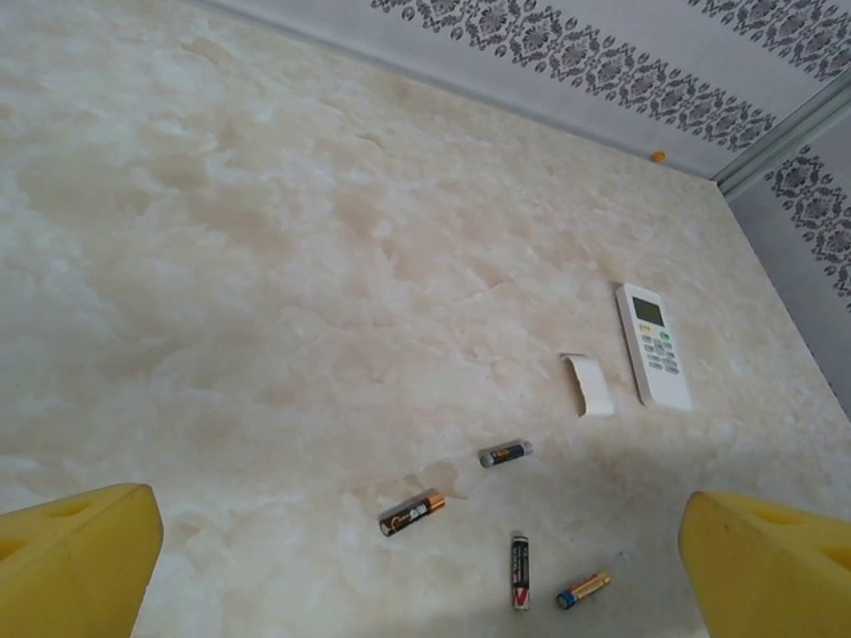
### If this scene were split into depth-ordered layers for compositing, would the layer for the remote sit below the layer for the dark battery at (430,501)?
yes

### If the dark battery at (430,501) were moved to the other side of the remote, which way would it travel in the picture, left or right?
right

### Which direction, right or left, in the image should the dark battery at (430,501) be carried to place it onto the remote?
right

